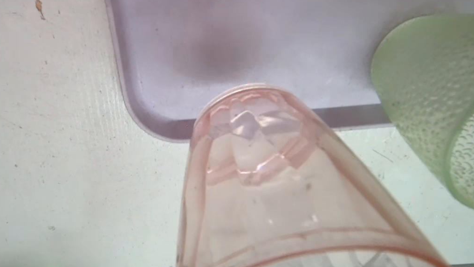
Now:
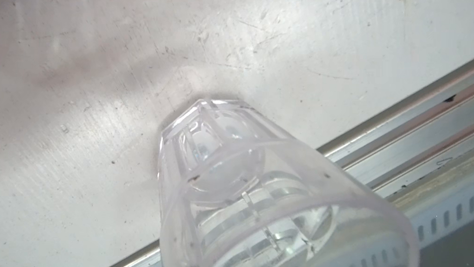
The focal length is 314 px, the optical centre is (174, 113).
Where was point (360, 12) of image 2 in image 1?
[417, 214]
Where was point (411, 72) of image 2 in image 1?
hidden
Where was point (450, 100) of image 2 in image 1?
out of view
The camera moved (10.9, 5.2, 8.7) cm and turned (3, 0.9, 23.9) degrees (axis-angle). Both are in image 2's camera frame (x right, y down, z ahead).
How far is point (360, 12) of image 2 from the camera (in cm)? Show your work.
Same point in image 1: (417, 214)
Lens distortion: small, but non-square pixels can throw off triangulation
Depth by eye ≈ 16.2 cm
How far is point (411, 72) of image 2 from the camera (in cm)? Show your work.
Same point in image 1: hidden, so can't triangulate
Depth by eye ≈ 18.4 cm
